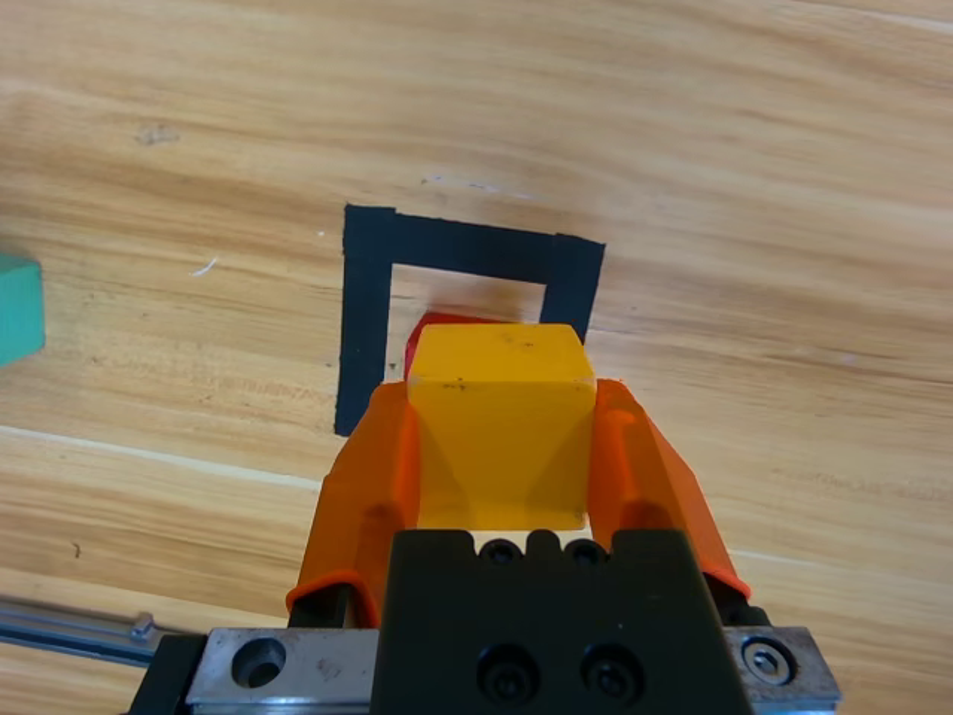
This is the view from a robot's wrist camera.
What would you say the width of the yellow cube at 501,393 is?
around 4.0 cm
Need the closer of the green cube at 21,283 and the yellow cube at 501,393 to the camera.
the yellow cube
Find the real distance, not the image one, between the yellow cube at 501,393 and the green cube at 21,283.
around 23.0 cm
